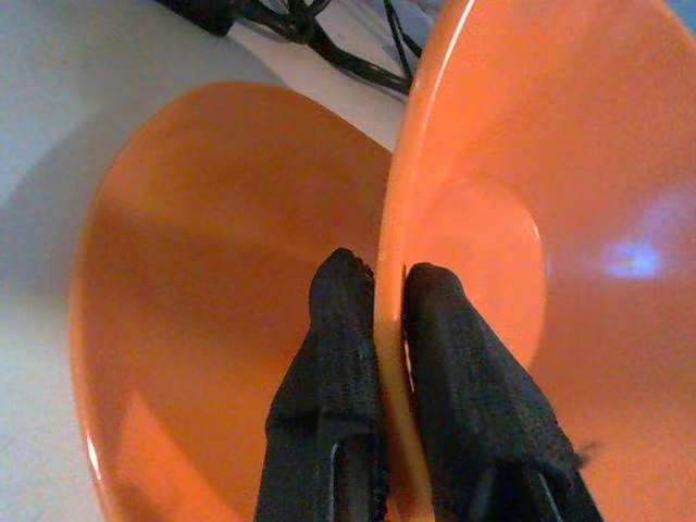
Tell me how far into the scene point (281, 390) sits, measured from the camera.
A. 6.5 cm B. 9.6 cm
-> A
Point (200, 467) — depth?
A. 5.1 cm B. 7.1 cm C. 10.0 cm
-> C
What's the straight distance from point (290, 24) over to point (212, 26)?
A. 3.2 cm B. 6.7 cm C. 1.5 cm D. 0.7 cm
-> B
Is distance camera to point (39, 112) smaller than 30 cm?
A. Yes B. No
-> A
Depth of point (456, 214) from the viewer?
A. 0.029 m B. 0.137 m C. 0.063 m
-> B
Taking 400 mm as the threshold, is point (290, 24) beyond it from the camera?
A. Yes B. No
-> B
